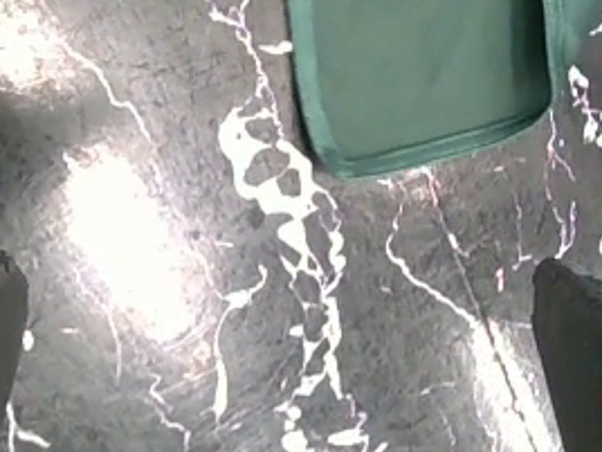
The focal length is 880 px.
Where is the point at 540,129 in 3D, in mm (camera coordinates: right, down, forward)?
(90, -37, 330)

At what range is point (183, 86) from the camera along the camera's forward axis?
0.259m

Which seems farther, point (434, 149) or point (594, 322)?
point (434, 149)

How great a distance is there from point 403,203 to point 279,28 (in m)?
0.078

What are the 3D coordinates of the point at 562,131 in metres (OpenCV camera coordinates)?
(0.101, -0.037, 0.335)

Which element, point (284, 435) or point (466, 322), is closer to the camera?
point (284, 435)

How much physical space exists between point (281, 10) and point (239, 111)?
34 millimetres

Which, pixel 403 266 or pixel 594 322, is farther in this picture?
pixel 403 266

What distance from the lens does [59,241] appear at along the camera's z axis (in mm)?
252

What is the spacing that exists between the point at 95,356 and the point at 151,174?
0.187 feet

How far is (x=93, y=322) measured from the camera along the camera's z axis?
26.2cm

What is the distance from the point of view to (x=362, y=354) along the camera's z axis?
1.024ft

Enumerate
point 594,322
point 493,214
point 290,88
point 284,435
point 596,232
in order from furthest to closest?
point 596,232 → point 493,214 → point 284,435 → point 290,88 → point 594,322

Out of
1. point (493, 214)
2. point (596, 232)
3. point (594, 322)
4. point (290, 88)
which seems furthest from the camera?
point (596, 232)

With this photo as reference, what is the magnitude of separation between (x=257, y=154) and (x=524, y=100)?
110 mm

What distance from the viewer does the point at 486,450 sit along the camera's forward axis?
1.154 feet

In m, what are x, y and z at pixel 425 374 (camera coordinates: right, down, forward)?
(0.046, 0.054, 0.329)

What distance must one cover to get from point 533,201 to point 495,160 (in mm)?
26

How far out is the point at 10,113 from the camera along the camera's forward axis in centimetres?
23.7

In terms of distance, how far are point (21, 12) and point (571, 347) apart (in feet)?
0.561

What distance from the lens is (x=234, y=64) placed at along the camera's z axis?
0.265 metres

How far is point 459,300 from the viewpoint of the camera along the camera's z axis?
0.328 m

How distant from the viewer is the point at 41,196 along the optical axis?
0.808 feet
